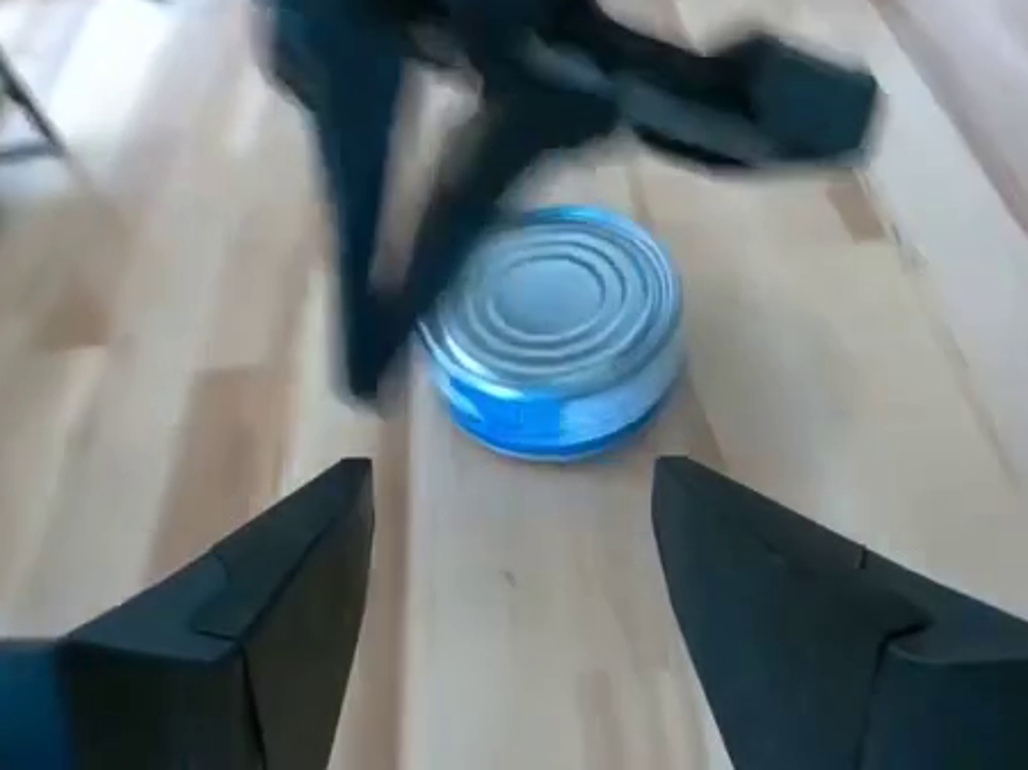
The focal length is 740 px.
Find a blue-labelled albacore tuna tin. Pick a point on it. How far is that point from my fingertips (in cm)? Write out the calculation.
Where the fingertips would meet: pixel (523, 494), depth ≈ 11.0 cm
Blue-labelled albacore tuna tin: pixel (553, 343), depth ≈ 21.5 cm
Forward = object depth - fingertip depth = 21.5 - 11.0 = 10.5 cm
Right of the fingertips ≈ 1.9 cm
Down from the fingertips ≈ -2.5 cm
Distance = √(forward² + right² + down²) = √(10.5² + 1.9² + (-2.5)²) = 11.0 cm
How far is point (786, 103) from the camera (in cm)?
14.7
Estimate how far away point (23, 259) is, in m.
0.35
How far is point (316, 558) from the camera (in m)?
0.07
